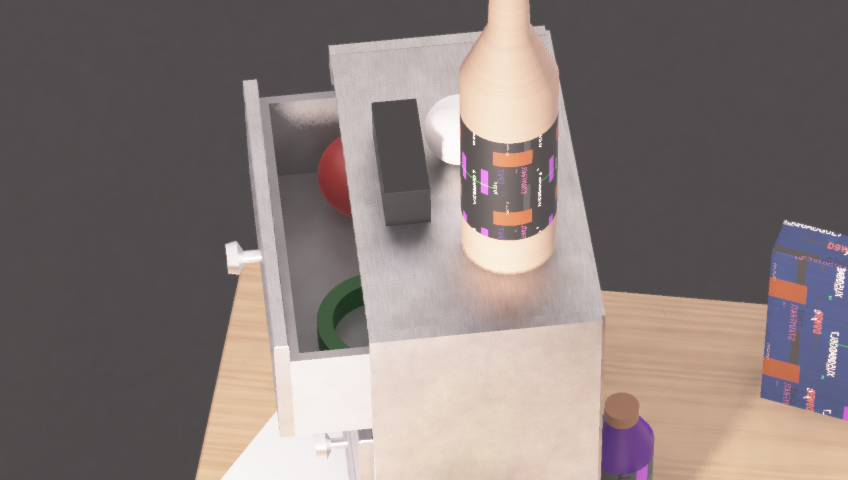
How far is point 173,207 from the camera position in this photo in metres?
4.446

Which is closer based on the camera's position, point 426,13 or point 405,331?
point 405,331

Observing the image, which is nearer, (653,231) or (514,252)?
(514,252)

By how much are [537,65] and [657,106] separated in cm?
178.4

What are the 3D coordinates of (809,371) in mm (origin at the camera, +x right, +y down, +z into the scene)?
(343, 117, 3285)

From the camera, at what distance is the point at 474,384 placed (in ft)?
9.587

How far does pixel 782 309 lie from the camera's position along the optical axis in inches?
127.46

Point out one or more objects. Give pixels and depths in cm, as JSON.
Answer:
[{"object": "bottle", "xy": [625, 440], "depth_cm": 315.4}]

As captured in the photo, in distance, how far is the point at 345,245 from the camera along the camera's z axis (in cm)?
310.7

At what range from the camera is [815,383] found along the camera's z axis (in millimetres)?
3293

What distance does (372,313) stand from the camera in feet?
9.489

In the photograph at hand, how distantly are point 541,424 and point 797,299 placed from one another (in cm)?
35.5

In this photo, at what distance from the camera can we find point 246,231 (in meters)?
4.418

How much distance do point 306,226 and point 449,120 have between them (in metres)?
0.220

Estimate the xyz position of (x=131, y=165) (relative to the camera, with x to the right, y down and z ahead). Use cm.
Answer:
(-35.6, -9.1, 449.4)

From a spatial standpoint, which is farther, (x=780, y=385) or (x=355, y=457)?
(x=780, y=385)

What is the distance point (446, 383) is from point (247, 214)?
154.3cm

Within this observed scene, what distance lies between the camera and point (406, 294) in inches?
114.37
